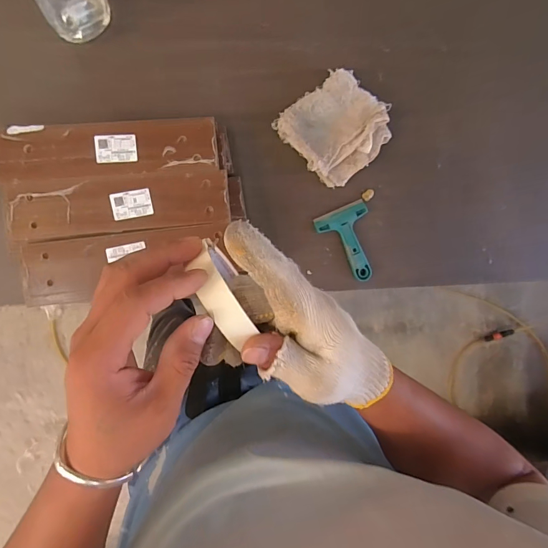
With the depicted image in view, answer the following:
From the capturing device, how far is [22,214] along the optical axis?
1.793 ft

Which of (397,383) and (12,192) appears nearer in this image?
(397,383)

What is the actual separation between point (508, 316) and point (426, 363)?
0.37m

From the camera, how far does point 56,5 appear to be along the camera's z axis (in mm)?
560

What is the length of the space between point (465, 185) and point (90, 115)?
697 millimetres

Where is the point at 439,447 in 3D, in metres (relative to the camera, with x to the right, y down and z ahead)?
(0.149, 0.156, 0.341)

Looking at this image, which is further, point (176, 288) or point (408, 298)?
point (408, 298)

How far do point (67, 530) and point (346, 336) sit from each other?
0.24 meters

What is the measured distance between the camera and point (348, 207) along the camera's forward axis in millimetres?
696

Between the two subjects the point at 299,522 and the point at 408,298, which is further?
the point at 408,298

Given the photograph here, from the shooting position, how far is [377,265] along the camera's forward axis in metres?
0.71

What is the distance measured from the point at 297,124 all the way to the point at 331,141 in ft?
0.23

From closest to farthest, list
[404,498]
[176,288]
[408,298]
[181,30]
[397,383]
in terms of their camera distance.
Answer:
[176,288]
[404,498]
[397,383]
[181,30]
[408,298]

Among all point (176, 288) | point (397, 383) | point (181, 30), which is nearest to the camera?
point (176, 288)

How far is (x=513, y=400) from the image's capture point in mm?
1496

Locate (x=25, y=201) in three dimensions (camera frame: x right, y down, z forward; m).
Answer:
(-0.372, -0.109, 0.545)

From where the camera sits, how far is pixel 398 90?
0.67 meters

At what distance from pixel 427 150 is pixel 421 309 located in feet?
2.83

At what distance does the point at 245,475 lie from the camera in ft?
1.04

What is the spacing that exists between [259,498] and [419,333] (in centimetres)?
128.8

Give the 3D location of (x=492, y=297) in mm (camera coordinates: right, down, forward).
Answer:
(826, 88, 1441)

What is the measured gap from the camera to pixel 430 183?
71.7cm

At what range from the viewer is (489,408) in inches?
58.32
